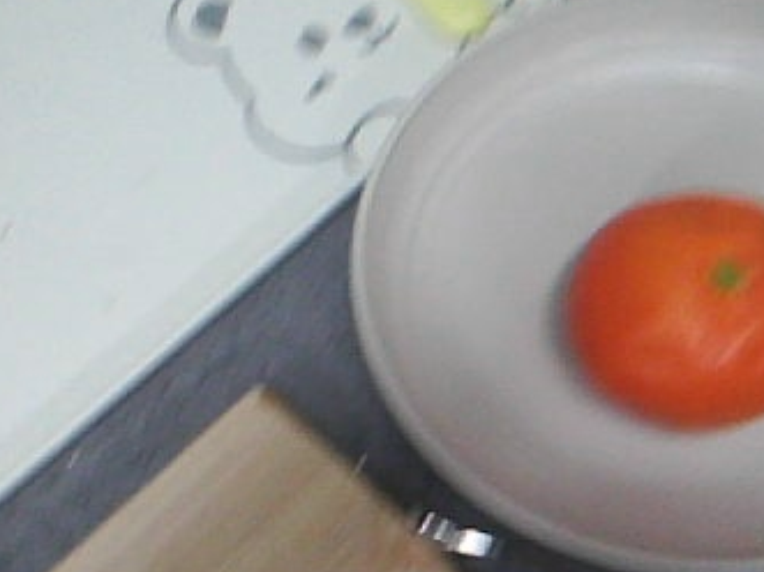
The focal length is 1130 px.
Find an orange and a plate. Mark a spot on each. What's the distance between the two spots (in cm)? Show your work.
Orange: pixel (695, 298), depth ≈ 29.7 cm
Plate: pixel (658, 86), depth ≈ 37.1 cm
Gap across the image ≈ 7.6 cm
Depth gap = 37.1 - 29.7 = 7.4 cm
Straight-line distance = sqrt(gap across the image^2 + depth gap^2) = sqrt(7.6^2 + 7.4^2) = 10.6 cm
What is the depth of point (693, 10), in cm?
36.0
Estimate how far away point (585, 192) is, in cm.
36.7
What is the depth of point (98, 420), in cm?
36.8
